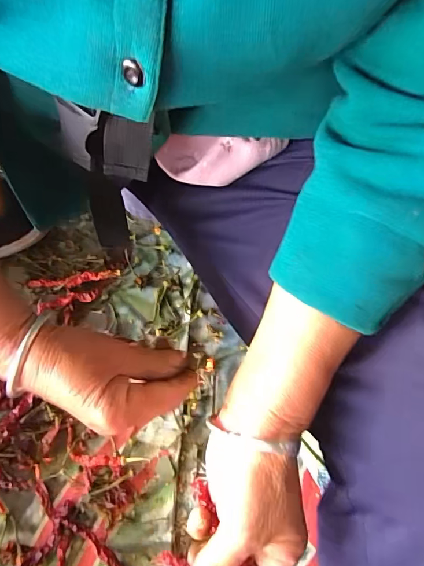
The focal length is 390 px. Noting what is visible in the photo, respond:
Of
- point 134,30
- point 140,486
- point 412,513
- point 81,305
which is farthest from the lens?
point 81,305

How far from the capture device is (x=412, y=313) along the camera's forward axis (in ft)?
0.823

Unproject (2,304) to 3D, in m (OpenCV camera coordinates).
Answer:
(-0.132, 0.014, 0.241)

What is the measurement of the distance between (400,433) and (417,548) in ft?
0.210

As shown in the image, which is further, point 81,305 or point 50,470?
point 81,305

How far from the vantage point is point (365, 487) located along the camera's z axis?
23.4 cm

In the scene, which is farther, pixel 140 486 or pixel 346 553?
pixel 140 486

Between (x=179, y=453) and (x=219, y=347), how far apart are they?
0.419ft

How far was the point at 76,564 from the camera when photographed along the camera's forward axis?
1.118 ft

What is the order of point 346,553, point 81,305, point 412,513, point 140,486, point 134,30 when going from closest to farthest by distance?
point 134,30
point 412,513
point 346,553
point 140,486
point 81,305

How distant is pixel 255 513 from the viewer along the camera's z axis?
0.218 m

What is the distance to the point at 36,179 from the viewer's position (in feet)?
1.088

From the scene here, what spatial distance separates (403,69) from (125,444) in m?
0.378

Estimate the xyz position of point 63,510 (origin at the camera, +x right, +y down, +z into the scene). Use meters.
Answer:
(-0.143, 0.219, 0.355)

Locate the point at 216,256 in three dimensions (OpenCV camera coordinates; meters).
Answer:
(0.003, -0.021, 0.340)

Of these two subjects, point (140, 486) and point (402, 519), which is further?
point (140, 486)

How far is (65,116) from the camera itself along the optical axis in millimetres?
265

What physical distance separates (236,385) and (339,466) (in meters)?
0.083

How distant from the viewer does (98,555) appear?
1.097 feet

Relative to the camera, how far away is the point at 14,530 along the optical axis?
347 millimetres

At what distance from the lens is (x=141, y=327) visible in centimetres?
47.1

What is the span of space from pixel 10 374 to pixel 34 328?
3.1cm

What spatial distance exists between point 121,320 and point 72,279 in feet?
0.254
